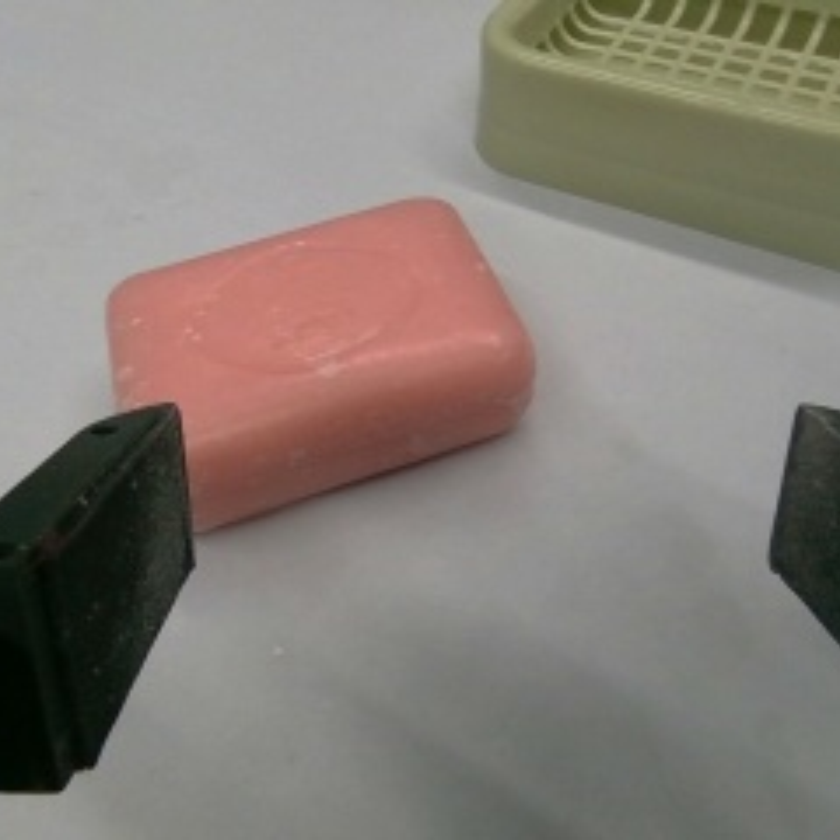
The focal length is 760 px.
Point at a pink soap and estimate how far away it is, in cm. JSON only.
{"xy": [320, 351], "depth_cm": 13.8}
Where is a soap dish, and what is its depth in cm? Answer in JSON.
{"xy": [754, 113], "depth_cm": 16.6}
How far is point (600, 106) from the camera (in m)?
0.182
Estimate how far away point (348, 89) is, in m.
0.242
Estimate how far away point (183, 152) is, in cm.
22.8
